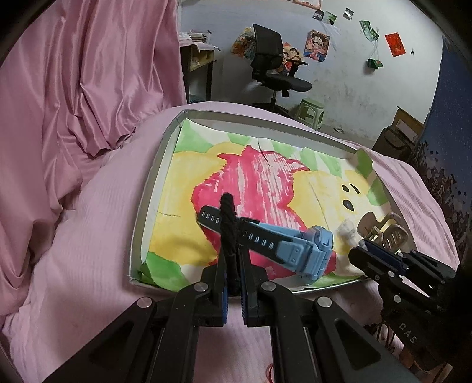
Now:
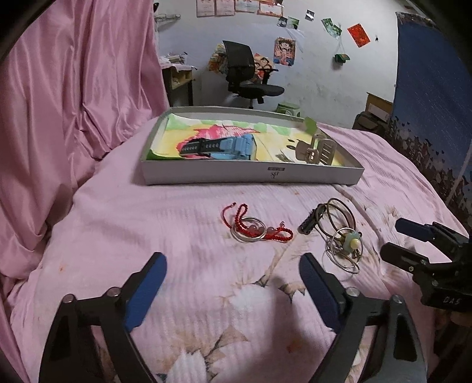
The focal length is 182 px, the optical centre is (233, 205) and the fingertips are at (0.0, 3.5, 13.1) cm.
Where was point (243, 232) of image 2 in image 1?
out of view
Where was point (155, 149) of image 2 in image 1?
[156, 206]
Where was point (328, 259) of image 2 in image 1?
out of view
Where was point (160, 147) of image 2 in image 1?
[165, 197]
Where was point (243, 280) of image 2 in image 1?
out of view
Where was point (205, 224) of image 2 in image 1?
out of view
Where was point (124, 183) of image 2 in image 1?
[110, 284]
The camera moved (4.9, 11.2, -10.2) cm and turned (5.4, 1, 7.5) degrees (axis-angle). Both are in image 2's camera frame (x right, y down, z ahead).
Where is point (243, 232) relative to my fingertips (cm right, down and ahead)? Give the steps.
Match in image 1: out of view, so can't triangulate
Depth ≈ 16.1 cm
Right of the camera ≈ 1.0 cm
Down from the camera ≈ 2.5 cm
From the fingertips = (right, down, depth) - fingertips = (1.0, 2.5, 16.1) - (0.0, 3.5, 13.1) = (1.0, -1.0, 3.0) cm
If I closed now, would that point be between the fingertips? no
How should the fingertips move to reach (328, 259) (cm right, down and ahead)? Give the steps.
Match in image 1: out of view, so can't triangulate
Depth ≈ 15.3 cm
Right of the camera ≈ 9.2 cm
Down from the camera ≈ 5.3 cm
From the fingertips = (right, down, depth) - fingertips = (9.2, 5.3, 15.3) - (0.0, 3.5, 13.1) = (9.2, 1.8, 2.2) cm
If I closed now, would that point be between the fingertips? no
